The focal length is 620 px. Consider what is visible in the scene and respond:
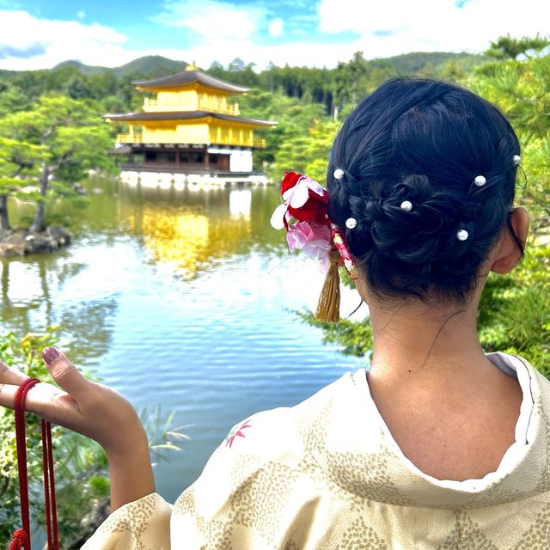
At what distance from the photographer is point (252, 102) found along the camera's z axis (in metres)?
24.9

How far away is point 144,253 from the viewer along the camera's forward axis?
7.18 metres

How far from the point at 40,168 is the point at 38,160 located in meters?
0.49

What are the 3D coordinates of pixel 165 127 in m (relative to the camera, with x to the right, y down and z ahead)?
(-3.27, -4.40, 18.45)

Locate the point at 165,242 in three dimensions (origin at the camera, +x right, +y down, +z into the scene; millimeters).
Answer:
(-1394, -410, 7863)

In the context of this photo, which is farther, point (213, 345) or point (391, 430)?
point (213, 345)

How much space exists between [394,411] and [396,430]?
16 millimetres

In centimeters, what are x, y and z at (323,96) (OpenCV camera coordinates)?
(288, -1056, 3659)

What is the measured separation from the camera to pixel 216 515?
1.70 ft

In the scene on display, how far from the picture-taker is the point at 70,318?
15.6 ft

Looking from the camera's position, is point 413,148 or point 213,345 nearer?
point 413,148

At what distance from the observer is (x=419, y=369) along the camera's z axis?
0.49m

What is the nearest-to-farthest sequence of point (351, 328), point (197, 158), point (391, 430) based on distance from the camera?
point (391, 430), point (351, 328), point (197, 158)

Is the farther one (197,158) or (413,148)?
(197,158)

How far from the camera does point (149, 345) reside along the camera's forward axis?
163 inches

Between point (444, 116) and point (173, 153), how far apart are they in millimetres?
18664

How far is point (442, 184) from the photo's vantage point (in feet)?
1.58

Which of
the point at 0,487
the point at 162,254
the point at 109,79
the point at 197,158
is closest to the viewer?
the point at 0,487

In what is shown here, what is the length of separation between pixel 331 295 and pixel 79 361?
3.51 meters

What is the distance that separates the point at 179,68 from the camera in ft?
131

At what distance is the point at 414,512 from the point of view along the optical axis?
19.2 inches

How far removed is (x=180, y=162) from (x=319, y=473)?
59.5 ft

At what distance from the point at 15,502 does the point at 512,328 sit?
5.23 ft
